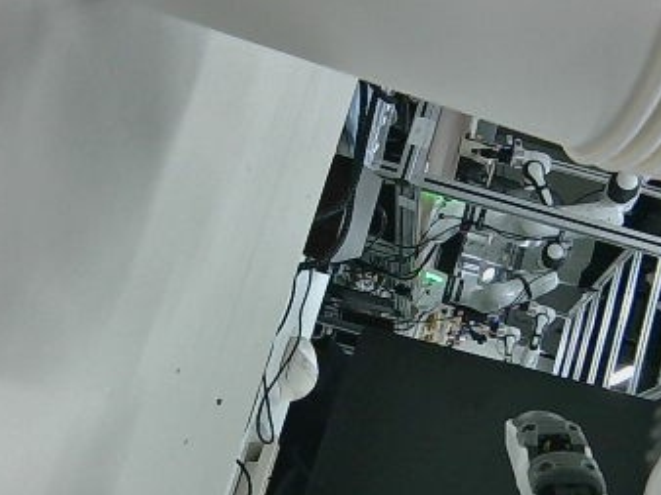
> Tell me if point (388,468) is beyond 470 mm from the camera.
Yep
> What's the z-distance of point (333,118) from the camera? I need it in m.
0.487 m
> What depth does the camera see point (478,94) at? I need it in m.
0.177 m
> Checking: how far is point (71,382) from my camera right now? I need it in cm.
24.0 cm
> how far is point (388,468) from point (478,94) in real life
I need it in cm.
51.7 cm
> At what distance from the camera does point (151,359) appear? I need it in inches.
11.7 in
